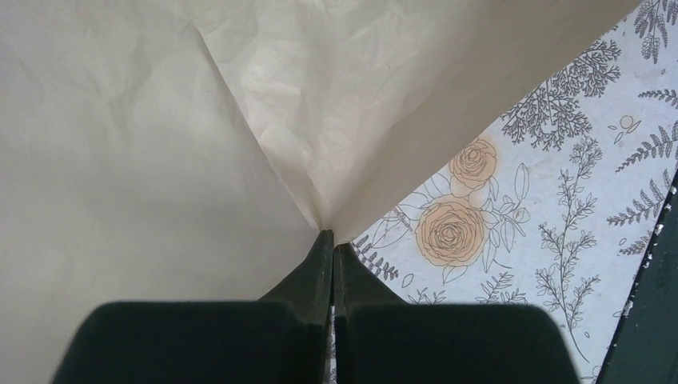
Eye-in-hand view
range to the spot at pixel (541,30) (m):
0.184
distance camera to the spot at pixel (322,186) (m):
0.182
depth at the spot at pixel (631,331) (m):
0.200
